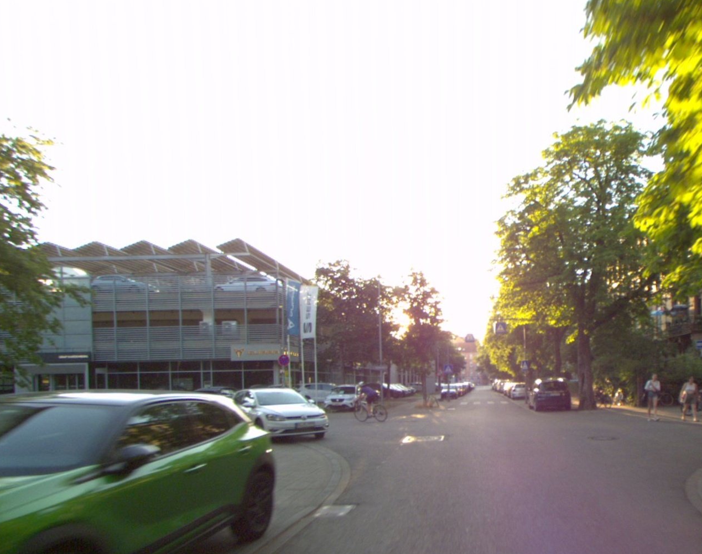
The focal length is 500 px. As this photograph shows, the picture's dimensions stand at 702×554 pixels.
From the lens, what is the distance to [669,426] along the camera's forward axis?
13.8 metres

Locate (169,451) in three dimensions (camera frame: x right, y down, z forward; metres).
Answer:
(-1.38, 1.38, 4.22)

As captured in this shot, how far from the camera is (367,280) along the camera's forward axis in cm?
3461

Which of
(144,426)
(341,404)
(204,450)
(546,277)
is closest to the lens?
(144,426)

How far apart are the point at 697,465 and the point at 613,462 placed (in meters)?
1.53

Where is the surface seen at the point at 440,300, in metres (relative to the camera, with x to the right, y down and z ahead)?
(5.88, 1.40, 33.07)

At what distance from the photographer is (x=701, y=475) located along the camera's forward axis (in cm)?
688

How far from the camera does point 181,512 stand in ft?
13.2

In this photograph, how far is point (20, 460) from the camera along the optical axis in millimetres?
4694

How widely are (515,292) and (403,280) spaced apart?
1256 cm

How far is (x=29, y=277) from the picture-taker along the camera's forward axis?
62.8 feet

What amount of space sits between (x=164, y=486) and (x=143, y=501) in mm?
262

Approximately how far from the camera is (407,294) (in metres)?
32.4

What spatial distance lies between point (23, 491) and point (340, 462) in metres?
7.84

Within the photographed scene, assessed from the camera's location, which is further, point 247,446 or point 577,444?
point 577,444

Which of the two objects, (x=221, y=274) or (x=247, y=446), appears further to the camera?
(x=221, y=274)

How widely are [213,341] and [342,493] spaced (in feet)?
95.2

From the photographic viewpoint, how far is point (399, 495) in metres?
7.11

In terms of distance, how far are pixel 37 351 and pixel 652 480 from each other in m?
22.2

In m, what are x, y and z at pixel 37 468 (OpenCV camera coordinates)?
(-2.49, 1.61, 4.66)

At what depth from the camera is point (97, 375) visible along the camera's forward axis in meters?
36.9

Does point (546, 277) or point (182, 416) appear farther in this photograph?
point (546, 277)

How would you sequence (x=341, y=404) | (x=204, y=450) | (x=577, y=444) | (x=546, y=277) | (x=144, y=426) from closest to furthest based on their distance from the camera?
(x=144, y=426) < (x=204, y=450) < (x=577, y=444) < (x=546, y=277) < (x=341, y=404)
